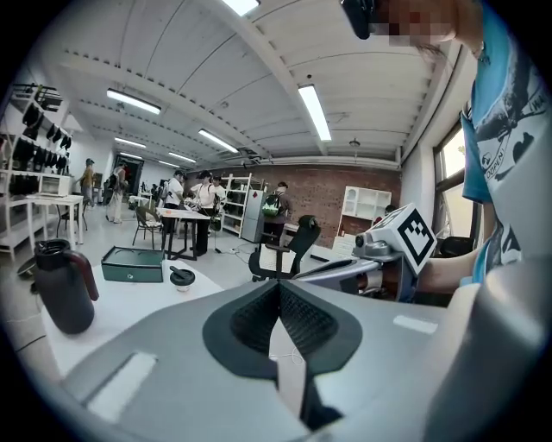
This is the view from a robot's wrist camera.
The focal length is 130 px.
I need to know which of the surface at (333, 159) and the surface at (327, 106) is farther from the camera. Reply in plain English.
Between the surface at (333, 159) and the surface at (327, 106), the one lying at greater depth is the surface at (333, 159).

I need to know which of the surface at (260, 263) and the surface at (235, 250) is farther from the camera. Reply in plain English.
Between the surface at (260, 263) and the surface at (235, 250), the one lying at greater depth is the surface at (235, 250).

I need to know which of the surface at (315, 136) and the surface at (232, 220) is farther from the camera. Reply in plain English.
Between the surface at (315, 136) and the surface at (232, 220), the one lying at greater depth is the surface at (232, 220).

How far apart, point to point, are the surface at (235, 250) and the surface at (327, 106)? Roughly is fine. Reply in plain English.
The 3D distance between the surface at (235, 250) and the surface at (327, 106) comes to 3.2 m.

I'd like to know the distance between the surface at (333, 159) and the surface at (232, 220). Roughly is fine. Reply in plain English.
Measured in 3D, the distance from the surface at (333, 159) to the surface at (232, 220) is 3.6 m.

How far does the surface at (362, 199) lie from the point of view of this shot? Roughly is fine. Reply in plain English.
From where the picture was taken, the surface at (362, 199) is about 2.7 m away.

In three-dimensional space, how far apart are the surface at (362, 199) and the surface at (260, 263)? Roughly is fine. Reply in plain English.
In the real scene, the surface at (362, 199) and the surface at (260, 263) are separated by 2.8 m, point to point.

